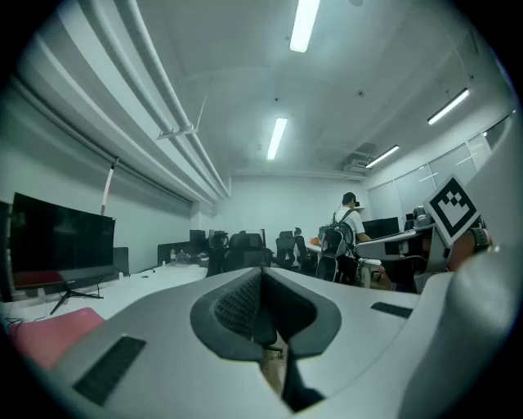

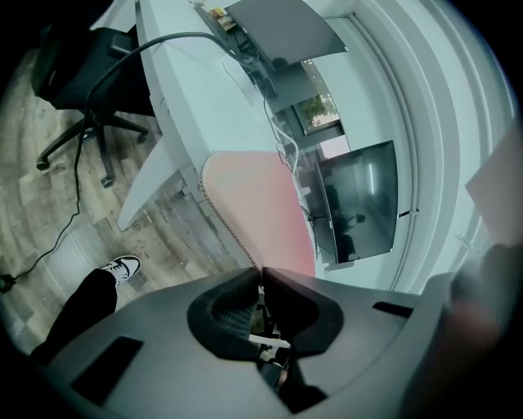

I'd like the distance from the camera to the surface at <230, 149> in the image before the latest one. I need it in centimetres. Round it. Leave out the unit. 280
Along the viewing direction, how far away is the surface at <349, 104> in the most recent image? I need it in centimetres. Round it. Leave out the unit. 59
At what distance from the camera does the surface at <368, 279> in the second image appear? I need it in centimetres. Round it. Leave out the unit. 86
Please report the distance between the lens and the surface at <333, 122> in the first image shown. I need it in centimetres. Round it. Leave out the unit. 211
